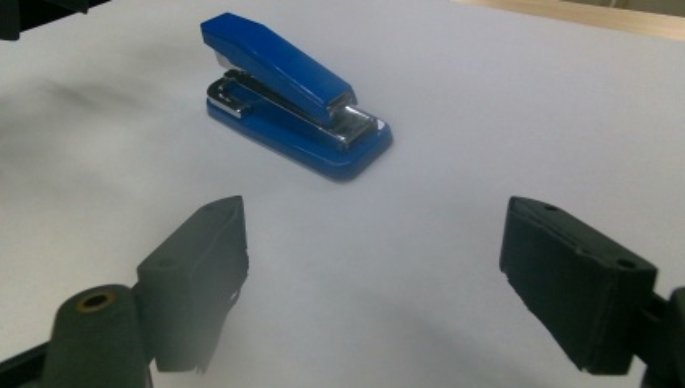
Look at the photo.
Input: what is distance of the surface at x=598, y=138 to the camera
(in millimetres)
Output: about 195 mm
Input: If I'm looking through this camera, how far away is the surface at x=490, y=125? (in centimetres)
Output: about 21.1 cm
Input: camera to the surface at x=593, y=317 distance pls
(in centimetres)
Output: about 6.7 cm
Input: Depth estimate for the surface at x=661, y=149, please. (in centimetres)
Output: about 18.4 cm
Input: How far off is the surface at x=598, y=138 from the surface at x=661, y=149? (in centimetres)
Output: about 2.8 cm
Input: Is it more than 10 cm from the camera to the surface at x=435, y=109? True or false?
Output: true
